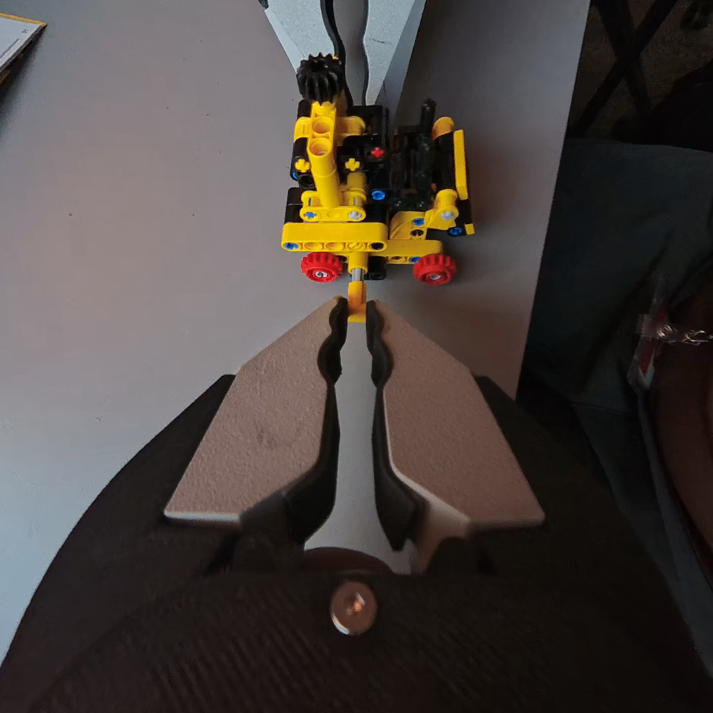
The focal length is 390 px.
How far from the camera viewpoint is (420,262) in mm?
156

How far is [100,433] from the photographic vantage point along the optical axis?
169 mm

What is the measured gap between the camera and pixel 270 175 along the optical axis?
18.4cm

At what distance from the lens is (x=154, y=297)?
0.582ft

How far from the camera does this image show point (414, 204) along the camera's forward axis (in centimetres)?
13.6

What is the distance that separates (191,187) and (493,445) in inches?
7.19

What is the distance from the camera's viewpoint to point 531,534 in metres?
0.064

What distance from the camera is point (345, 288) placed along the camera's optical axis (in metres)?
0.173

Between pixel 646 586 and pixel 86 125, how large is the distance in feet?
0.898

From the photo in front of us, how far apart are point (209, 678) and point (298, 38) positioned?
0.186 metres

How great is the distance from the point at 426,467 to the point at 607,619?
3.2 cm

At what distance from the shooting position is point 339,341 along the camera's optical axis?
0.121 meters

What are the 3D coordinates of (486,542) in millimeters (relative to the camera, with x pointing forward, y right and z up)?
(63, 21, -29)

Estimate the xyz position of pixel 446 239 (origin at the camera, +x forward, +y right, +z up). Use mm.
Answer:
(173, 41, 54)

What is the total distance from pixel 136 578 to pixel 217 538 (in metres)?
0.012

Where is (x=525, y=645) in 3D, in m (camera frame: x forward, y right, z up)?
(0.048, 0.020, -0.035)

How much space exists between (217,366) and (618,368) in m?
0.309

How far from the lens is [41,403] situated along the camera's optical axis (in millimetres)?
172
